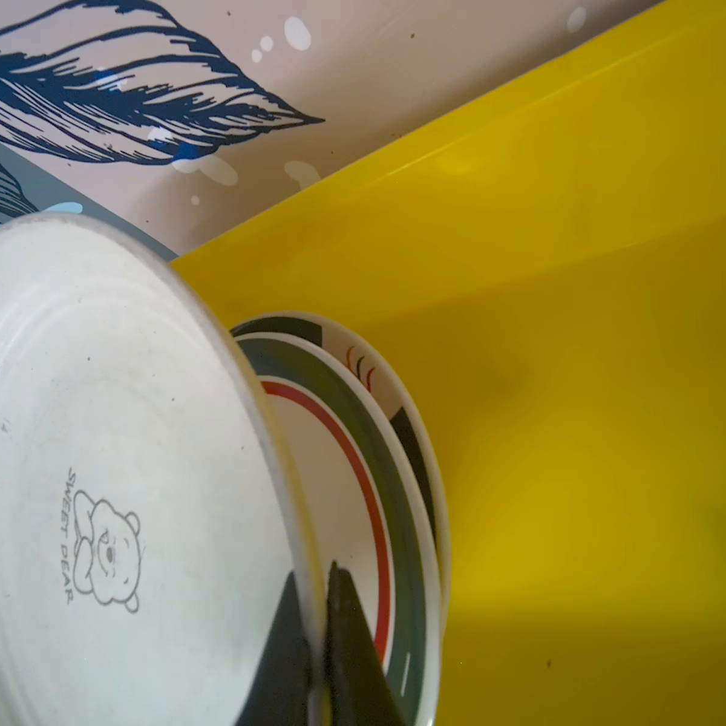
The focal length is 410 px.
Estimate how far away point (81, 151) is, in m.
0.233
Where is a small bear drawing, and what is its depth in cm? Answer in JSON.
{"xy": [109, 555], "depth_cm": 13.4}
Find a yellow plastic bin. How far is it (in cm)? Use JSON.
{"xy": [613, 261], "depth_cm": 17.3}
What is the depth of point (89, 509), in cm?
13.9
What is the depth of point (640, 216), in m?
0.156
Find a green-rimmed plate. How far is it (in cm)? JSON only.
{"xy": [307, 326], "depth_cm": 18.1}
